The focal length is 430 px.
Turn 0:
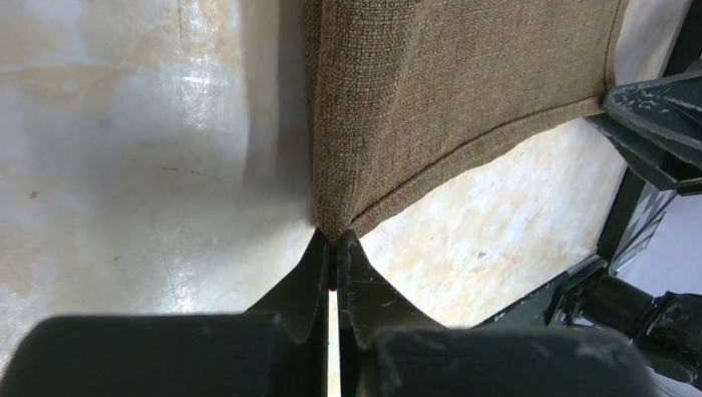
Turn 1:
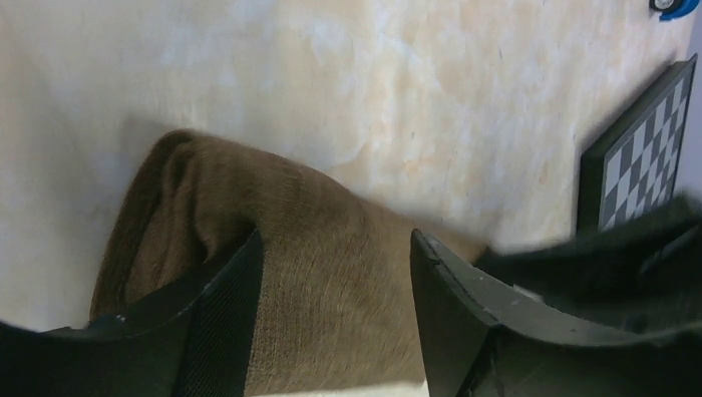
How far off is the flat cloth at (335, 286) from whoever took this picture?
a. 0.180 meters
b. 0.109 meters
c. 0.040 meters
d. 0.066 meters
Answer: a
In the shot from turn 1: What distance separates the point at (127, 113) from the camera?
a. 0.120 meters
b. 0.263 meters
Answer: a
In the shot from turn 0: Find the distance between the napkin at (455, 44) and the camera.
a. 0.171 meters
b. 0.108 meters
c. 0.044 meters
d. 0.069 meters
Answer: a
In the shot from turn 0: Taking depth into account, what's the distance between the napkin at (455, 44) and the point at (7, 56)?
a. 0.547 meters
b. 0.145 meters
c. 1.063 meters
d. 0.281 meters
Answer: b
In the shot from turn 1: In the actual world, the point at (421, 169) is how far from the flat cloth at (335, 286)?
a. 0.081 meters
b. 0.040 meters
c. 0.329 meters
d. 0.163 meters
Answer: a
